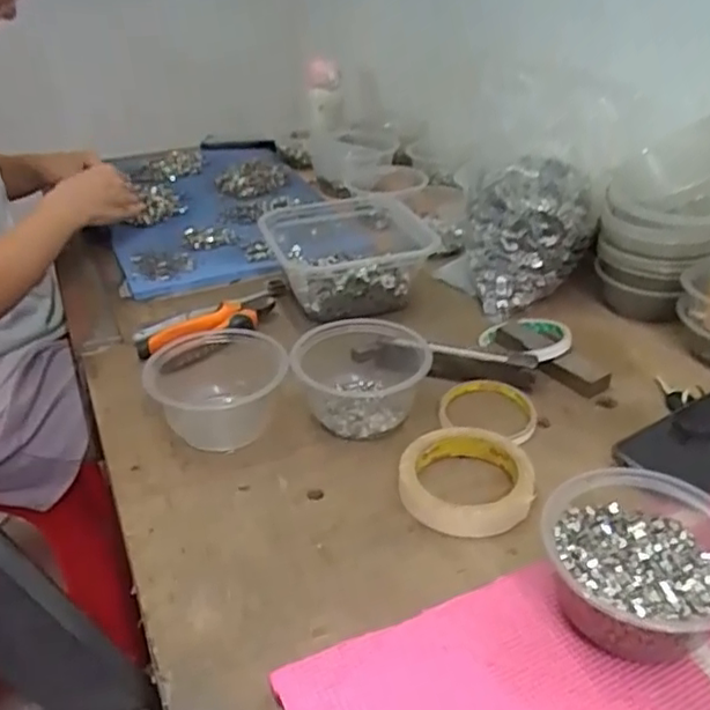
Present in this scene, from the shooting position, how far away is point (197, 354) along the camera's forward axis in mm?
646

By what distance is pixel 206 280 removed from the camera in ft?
2.663

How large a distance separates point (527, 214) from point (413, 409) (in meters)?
0.260

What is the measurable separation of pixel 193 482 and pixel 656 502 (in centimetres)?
32.9

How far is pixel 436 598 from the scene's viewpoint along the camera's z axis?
1.453ft

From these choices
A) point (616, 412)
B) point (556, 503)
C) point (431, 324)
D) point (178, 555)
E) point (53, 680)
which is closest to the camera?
point (556, 503)

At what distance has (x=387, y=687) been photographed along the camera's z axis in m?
0.387

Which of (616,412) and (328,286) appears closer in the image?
(616,412)

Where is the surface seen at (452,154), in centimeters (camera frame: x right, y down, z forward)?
(16.7, -34.3, 119.9)

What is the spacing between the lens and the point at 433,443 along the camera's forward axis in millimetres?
551

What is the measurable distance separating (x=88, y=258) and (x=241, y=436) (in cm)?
42.0

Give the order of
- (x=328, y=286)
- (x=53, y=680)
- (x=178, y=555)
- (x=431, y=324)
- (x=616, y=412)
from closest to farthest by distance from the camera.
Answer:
(x=178, y=555) → (x=616, y=412) → (x=328, y=286) → (x=431, y=324) → (x=53, y=680)

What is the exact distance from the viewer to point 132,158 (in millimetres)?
1170

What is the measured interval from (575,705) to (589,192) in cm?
54.2

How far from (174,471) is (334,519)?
136 mm

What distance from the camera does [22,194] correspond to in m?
1.043

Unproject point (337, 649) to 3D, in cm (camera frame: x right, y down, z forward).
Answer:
(-1.0, 17.1, 40.9)

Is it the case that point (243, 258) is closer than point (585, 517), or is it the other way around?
point (585, 517)

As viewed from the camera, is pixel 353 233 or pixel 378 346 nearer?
pixel 378 346

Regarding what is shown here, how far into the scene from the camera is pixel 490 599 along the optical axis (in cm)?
44.0

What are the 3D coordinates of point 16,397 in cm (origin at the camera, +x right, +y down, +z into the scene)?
(-42.5, 5.3, 88.1)

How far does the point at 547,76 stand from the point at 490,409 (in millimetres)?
359

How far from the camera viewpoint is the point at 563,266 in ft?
2.460
